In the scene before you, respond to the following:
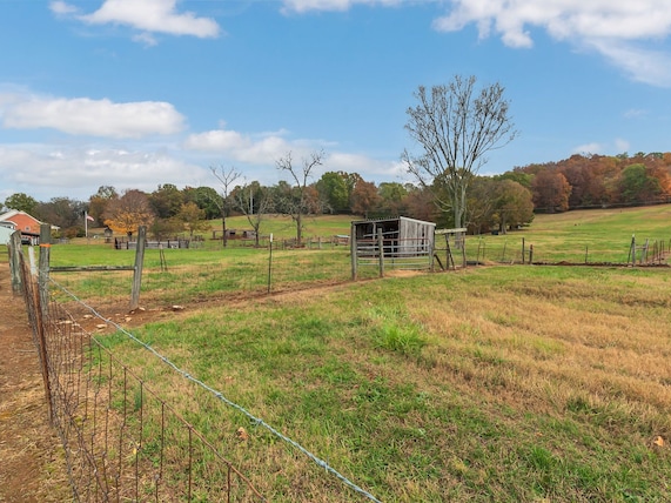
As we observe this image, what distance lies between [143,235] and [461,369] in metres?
7.50

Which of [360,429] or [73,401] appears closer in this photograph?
[360,429]

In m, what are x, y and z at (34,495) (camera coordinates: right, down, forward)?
(-2.19, 1.78, 3.01)

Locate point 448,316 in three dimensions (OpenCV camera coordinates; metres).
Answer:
(2.17, 1.25, 7.67)

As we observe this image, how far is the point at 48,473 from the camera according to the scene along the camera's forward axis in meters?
3.27

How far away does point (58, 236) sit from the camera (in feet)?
230

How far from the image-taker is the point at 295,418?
3.92 m

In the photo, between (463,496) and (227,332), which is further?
(227,332)

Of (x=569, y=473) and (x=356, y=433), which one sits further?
(x=356, y=433)

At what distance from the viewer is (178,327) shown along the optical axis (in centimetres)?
747

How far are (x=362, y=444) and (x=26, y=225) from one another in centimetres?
8386

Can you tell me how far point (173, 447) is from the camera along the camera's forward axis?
140 inches

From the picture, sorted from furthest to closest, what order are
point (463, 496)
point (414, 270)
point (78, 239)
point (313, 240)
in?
point (78, 239)
point (313, 240)
point (414, 270)
point (463, 496)

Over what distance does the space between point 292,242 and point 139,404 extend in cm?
4534

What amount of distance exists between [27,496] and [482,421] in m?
3.71

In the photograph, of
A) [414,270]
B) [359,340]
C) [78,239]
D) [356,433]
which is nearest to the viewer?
[356,433]

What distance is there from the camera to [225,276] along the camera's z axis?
1571cm

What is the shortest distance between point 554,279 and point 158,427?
12.1 metres

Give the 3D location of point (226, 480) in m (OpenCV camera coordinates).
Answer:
(-0.85, 1.78, 3.17)

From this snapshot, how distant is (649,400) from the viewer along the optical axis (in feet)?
13.2

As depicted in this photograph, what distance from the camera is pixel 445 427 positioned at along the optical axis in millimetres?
3692

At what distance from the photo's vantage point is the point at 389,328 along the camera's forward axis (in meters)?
6.04

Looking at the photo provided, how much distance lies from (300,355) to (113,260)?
1106 inches
